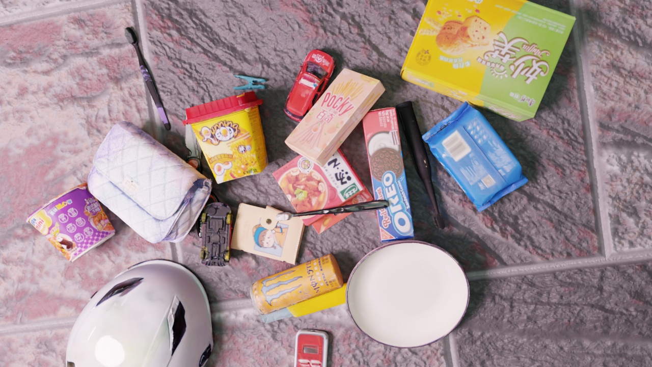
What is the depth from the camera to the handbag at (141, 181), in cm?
75.5
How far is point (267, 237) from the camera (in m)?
0.775
